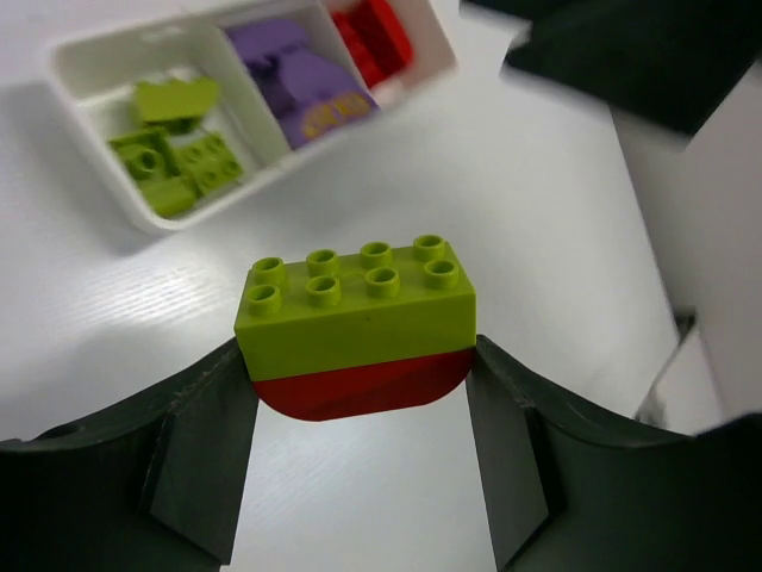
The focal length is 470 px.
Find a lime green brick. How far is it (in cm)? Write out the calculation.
Position in the image: (379, 304)
Opposite edges: (235, 324), (473, 288)
Apparent size = sqrt((473 - 235)**2 + (324 - 288)**2) = 241 px
Physical size ~ 6.3 cm
Depth = focal length * physical size / apparent size = 470 * 6.3 / 241 = 12.3 cm
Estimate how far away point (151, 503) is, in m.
0.077
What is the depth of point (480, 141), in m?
0.476
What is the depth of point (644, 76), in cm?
17.2
